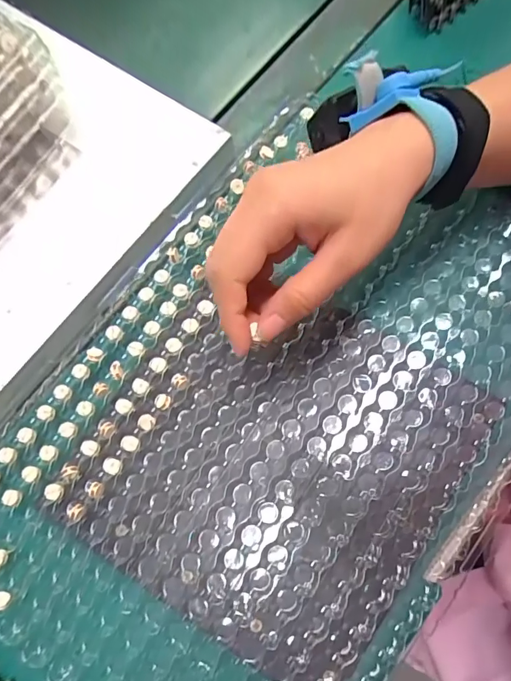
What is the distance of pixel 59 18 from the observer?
1.095 metres

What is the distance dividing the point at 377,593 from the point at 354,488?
0.065 meters

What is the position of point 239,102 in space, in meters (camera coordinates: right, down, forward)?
(-0.007, -0.185, 0.413)

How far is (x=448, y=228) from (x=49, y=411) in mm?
311

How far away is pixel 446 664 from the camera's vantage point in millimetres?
294

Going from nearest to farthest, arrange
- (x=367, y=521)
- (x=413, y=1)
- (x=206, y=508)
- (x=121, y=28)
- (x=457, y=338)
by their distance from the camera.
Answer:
1. (x=367, y=521)
2. (x=206, y=508)
3. (x=457, y=338)
4. (x=413, y=1)
5. (x=121, y=28)

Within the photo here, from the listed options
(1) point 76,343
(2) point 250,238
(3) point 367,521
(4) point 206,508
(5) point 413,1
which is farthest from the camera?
(5) point 413,1

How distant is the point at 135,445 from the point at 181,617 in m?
0.113

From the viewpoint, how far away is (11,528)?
0.261 m

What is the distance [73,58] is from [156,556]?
0.381 metres

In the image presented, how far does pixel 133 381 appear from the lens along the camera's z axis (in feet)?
0.968

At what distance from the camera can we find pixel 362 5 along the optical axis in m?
0.464

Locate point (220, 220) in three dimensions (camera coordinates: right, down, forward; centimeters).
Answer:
(-2.1, -7.6, 33.6)

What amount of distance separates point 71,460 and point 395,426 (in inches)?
8.46

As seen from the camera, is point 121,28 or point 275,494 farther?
point 121,28

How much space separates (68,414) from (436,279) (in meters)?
0.272

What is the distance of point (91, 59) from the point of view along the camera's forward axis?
1.327ft

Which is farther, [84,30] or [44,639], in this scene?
[84,30]

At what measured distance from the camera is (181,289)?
1.045 feet

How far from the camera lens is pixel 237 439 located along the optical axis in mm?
268

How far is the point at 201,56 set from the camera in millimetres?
1024

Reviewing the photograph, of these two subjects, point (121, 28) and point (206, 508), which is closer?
point (206, 508)

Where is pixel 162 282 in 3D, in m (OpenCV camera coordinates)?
(-0.062, -0.030, 0.323)
